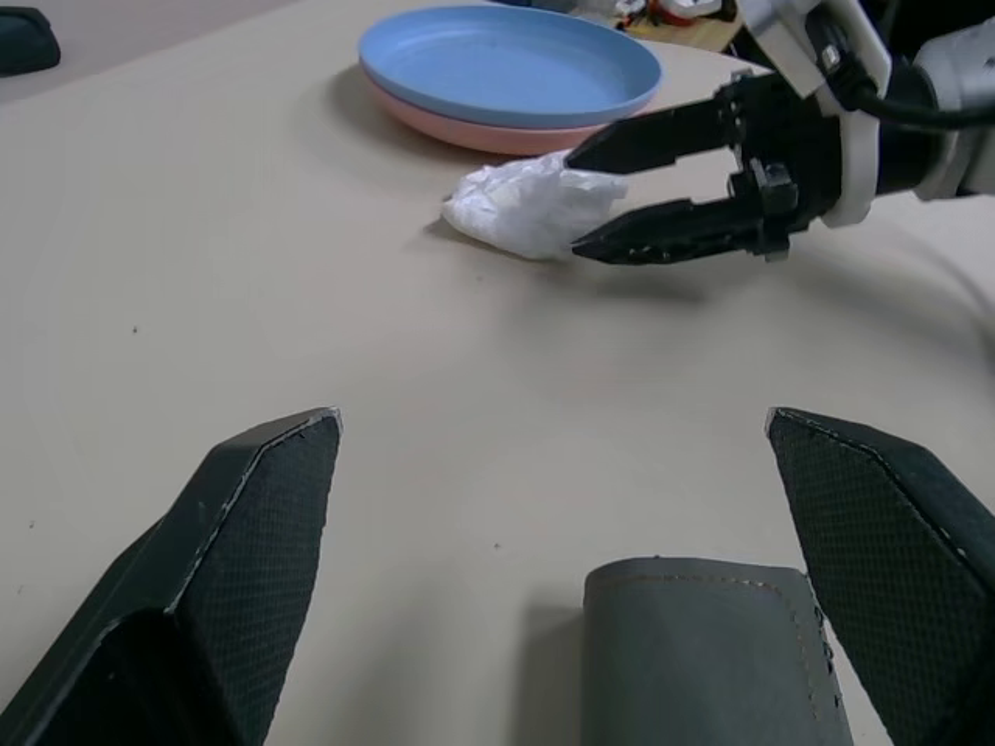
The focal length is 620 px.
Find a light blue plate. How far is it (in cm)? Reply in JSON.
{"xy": [499, 66], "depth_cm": 44.0}
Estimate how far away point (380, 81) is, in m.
0.344
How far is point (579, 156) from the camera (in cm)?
29.7
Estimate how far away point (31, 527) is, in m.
0.180
